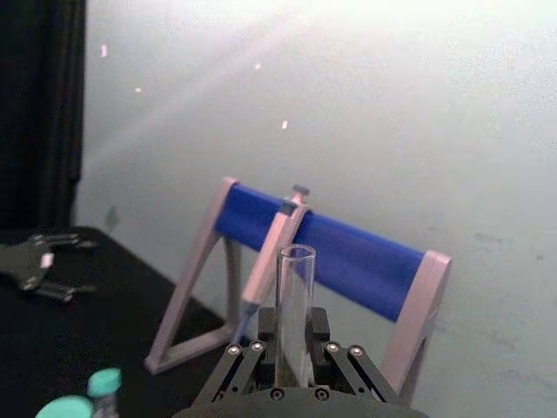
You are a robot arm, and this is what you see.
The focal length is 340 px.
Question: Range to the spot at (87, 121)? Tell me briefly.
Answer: Looks like 36.9 inches.

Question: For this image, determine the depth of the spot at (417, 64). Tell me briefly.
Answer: That's 16.0 inches.

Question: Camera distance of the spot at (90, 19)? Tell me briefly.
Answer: It's about 35.4 inches away.

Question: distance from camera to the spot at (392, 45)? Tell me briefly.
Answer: It's about 16.7 inches away.

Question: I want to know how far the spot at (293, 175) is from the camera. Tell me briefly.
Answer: It's about 20.7 inches away.

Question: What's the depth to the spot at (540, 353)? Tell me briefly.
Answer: It's 13.6 inches away.

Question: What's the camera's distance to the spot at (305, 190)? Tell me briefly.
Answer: Depth: 14.6 inches.

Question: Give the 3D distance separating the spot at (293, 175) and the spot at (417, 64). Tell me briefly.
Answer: Straight line: 8.7 inches.

